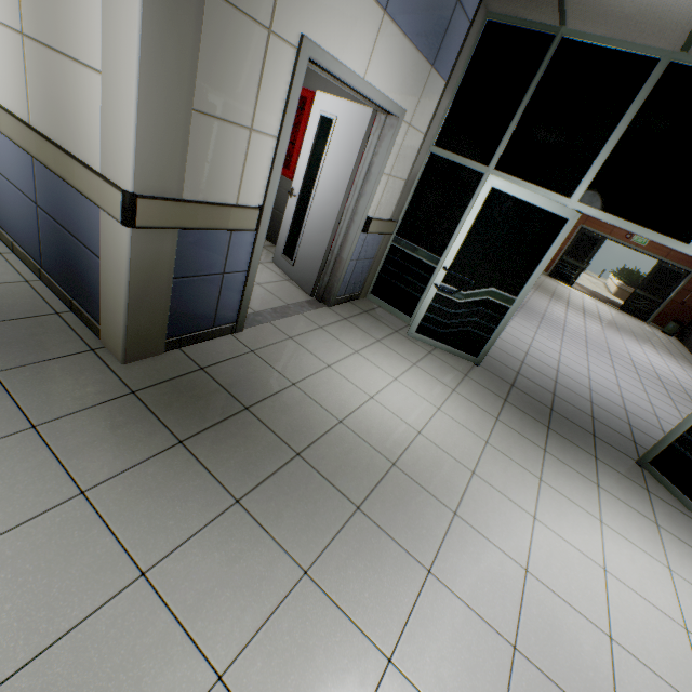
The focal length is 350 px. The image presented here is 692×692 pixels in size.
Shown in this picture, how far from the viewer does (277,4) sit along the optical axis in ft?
6.22

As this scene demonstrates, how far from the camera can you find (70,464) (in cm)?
171

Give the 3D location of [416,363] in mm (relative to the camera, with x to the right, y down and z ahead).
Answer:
(797, 201, 3895)

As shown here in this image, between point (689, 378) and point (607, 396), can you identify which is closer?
point (607, 396)

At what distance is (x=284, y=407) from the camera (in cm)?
257

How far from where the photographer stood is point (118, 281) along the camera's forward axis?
2.10 meters

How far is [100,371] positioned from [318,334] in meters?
1.94

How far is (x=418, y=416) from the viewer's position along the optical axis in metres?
3.07

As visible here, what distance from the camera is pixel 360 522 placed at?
200cm

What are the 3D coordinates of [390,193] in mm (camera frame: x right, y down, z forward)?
(521, -1777, 4020)

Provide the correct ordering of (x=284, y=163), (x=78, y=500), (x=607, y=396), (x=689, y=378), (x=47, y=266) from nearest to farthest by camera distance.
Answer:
(x=78, y=500), (x=47, y=266), (x=284, y=163), (x=607, y=396), (x=689, y=378)

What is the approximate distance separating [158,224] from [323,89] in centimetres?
369

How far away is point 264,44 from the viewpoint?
6.43 feet

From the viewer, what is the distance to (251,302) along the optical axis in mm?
3725

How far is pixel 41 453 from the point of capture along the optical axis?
170cm

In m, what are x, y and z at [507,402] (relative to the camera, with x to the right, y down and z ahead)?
(1.82, 0.64, 3.89)

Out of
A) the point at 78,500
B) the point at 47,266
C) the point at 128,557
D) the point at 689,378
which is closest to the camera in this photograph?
the point at 128,557

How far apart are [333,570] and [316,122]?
428cm

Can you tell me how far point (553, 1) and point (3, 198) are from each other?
4.83 meters

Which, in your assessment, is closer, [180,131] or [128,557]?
[128,557]

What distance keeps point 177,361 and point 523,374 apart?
429 centimetres

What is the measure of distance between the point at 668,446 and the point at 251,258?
4495mm
